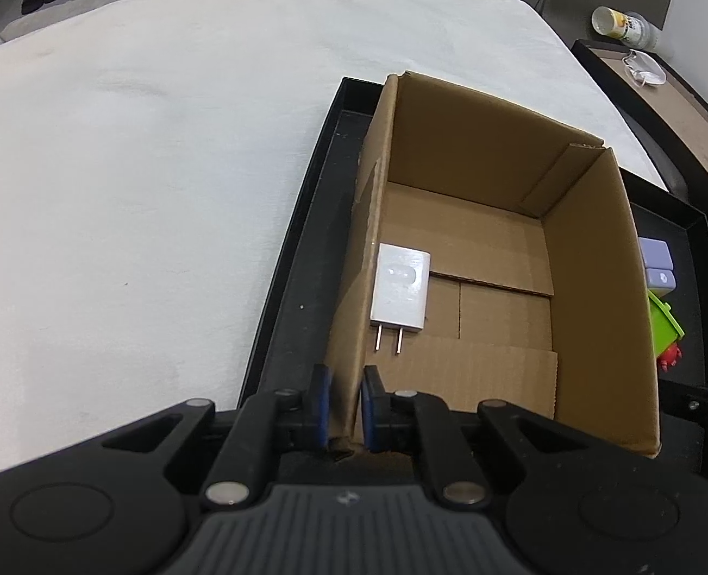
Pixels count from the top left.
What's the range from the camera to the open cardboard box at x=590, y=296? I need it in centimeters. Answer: 20.8
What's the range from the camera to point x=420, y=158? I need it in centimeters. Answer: 24.2
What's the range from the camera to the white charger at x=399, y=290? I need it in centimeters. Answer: 21.9
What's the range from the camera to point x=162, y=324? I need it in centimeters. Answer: 21.9
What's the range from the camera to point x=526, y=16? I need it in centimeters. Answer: 45.6
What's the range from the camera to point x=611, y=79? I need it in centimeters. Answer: 43.5
